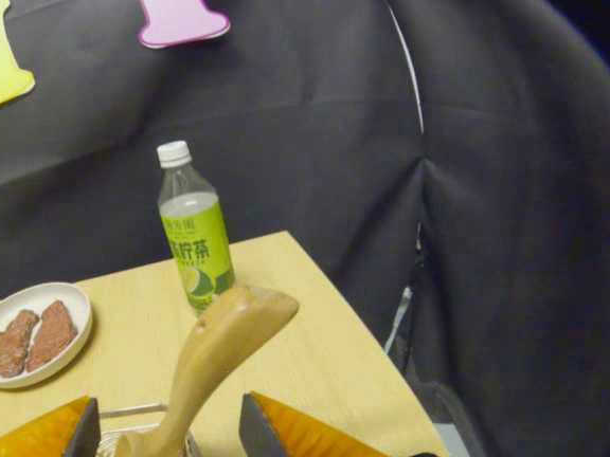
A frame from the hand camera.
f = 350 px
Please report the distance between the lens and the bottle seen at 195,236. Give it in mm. 312 millimetres.
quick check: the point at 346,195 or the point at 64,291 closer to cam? The point at 64,291.
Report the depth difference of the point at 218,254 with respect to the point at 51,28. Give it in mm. -60 millimetres.
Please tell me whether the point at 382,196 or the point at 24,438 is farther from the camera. The point at 382,196.
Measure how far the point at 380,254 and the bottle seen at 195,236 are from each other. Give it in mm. 578 millimetres.
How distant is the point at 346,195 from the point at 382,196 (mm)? 89 millimetres.
